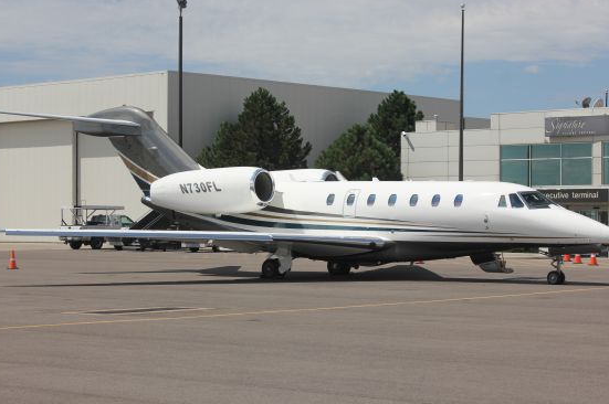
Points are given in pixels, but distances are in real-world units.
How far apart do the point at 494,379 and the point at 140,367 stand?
3.83m

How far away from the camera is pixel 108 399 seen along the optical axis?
9.75 metres

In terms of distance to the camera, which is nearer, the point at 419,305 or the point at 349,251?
the point at 419,305

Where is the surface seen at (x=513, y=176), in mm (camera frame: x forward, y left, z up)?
(55604, -10938, 1360)

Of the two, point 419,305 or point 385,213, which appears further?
point 385,213

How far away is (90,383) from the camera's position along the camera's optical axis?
1059cm

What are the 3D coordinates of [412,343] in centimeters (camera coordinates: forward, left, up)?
(1396, -142, -186)

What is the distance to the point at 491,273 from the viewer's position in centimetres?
3052

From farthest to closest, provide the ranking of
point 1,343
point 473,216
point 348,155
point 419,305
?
point 348,155
point 473,216
point 419,305
point 1,343

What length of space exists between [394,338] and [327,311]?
4.26 metres

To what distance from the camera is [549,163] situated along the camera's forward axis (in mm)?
53966

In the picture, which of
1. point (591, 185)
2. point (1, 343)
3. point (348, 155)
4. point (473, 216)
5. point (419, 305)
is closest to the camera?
point (1, 343)

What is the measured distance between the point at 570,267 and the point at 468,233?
11631mm

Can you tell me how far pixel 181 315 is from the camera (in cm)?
1792

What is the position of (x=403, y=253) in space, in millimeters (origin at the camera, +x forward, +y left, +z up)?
(28119, -2631, -1359)

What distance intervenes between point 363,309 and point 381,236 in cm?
938

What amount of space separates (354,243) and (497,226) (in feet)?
12.5

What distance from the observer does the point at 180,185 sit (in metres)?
31.3

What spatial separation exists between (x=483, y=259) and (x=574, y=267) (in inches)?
409

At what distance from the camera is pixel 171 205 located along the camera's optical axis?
3174cm

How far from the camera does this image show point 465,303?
20765 mm

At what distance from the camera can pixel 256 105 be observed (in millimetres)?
69438
